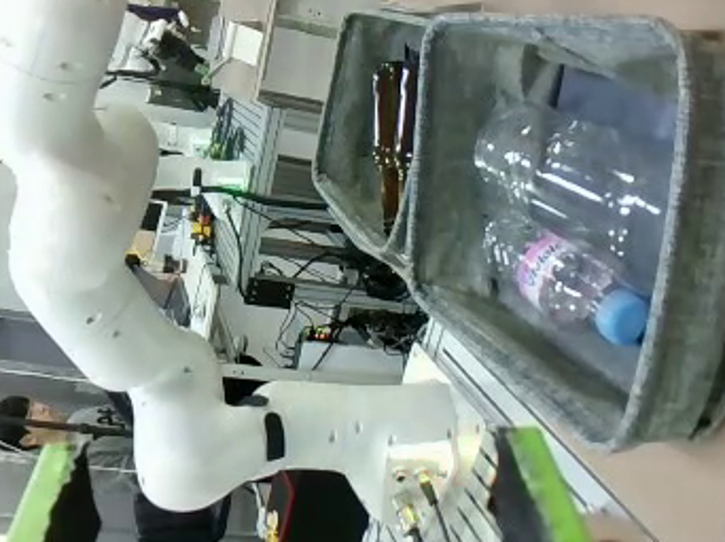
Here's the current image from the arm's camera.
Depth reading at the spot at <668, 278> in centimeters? 33.3 cm
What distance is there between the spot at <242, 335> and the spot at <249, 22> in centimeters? 105.9 cm
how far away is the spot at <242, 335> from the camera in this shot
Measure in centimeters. 258.7 cm
